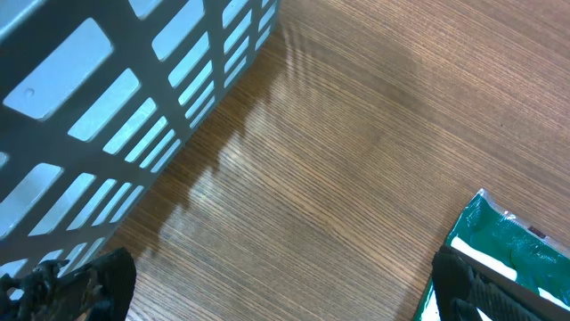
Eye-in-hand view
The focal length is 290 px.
[request] In terms of depth, which comes first from the camera: the point at x=552, y=118 or the point at x=281, y=234?
[reply] Between the point at x=281, y=234 and the point at x=552, y=118, the nearer to the camera turns out to be the point at x=281, y=234.
[request] Which lies at the greater depth: the point at x=137, y=273 or the point at x=468, y=13?
[reply] Between the point at x=137, y=273 and the point at x=468, y=13, the one lying at greater depth is the point at x=468, y=13.
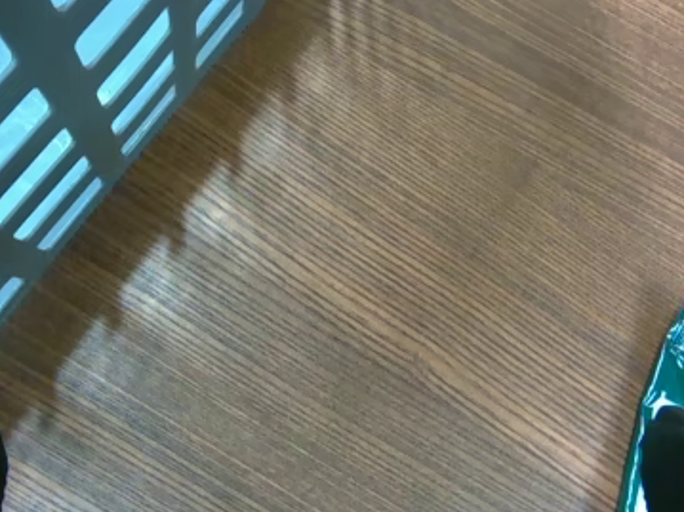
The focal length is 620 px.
[request] In terms of depth, which comes first from the camera: the point at x=40, y=134 or the point at x=481, y=174?
[reply] Between the point at x=481, y=174 and the point at x=40, y=134, the nearer to the camera turns out to be the point at x=40, y=134.
[request] Which lies at the greater depth: the point at x=477, y=109 or the point at x=138, y=429?
[reply] Between the point at x=477, y=109 and the point at x=138, y=429, the one lying at greater depth is the point at x=477, y=109.
